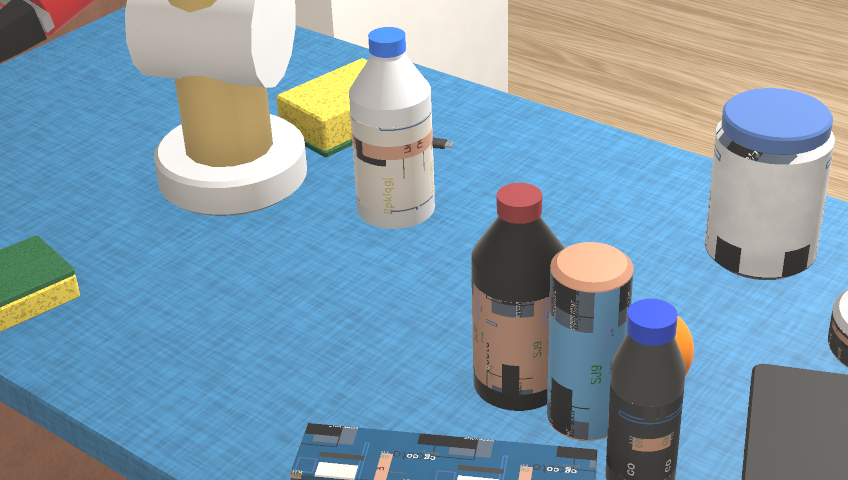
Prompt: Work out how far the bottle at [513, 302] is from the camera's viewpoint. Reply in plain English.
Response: Roughly 89.7 centimeters.

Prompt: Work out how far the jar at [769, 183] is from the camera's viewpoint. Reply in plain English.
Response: Roughly 101.2 centimeters.

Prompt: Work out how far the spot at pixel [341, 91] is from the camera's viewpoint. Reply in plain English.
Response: Roughly 127.0 centimeters.

